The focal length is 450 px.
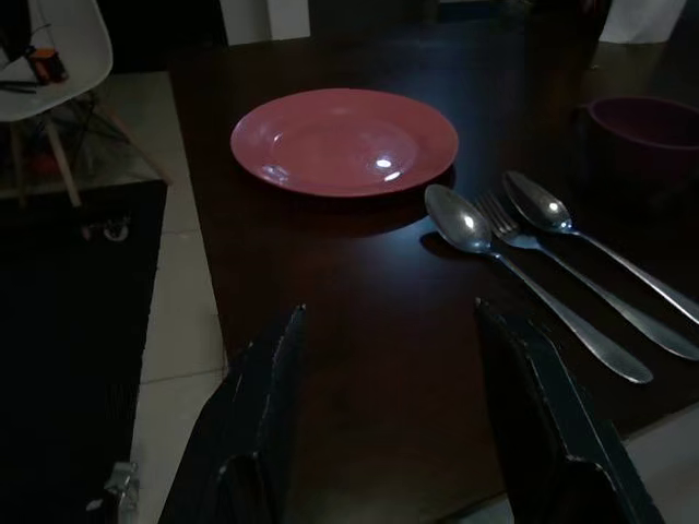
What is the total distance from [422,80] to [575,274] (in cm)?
36.9

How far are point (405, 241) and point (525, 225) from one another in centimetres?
9.8

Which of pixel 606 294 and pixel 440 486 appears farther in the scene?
pixel 606 294

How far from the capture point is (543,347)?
82 millimetres

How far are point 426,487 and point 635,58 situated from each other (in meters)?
0.72

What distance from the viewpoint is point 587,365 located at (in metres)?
0.25

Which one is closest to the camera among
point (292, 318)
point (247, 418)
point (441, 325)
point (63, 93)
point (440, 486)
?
point (247, 418)

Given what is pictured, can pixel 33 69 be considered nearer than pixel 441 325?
No

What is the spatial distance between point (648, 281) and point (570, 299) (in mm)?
60

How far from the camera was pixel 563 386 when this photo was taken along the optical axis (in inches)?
2.92

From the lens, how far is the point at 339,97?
1.626ft

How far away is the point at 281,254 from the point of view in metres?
0.32

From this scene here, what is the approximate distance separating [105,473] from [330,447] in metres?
0.83

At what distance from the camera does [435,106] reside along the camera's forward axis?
0.51 meters

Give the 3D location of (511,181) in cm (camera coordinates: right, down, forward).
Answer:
(13.0, -6.6, 36.7)

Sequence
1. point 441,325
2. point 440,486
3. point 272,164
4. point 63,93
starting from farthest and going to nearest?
point 63,93, point 272,164, point 441,325, point 440,486

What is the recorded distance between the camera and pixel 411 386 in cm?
23.9

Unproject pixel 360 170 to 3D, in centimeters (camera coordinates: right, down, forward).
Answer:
(0.7, -8.2, 40.3)

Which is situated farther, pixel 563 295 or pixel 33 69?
pixel 33 69

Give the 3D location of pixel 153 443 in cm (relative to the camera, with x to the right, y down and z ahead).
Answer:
(-39.7, 36.2, 87.8)

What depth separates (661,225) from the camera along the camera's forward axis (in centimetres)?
35.3

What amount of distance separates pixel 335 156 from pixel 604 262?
9.57 inches

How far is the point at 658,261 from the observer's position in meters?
0.32
